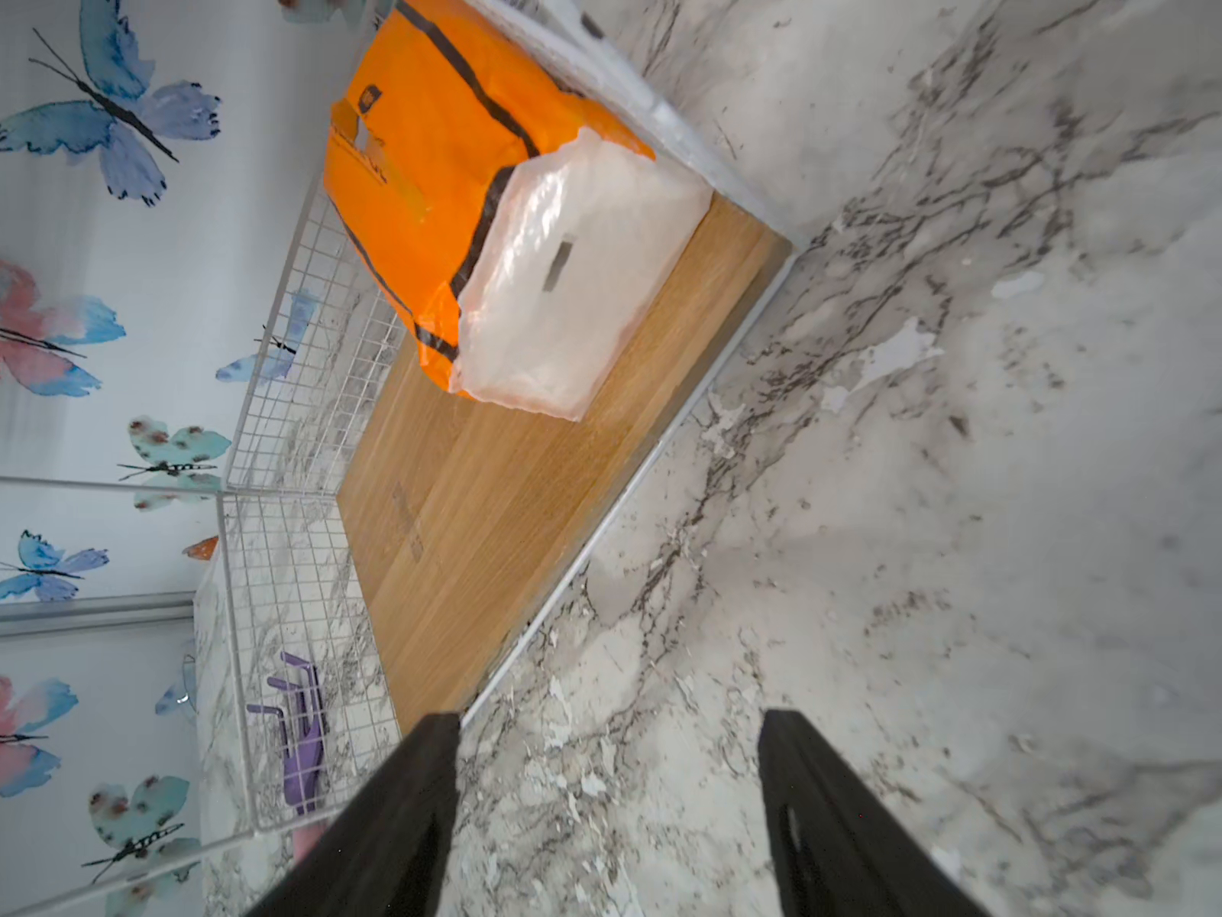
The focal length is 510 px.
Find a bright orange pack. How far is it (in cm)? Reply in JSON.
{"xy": [452, 106], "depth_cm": 14.8}
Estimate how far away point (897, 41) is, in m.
0.149
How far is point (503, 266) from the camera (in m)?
0.143
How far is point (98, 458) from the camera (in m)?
0.540
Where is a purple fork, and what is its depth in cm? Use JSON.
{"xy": [310, 724], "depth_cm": 39.0}
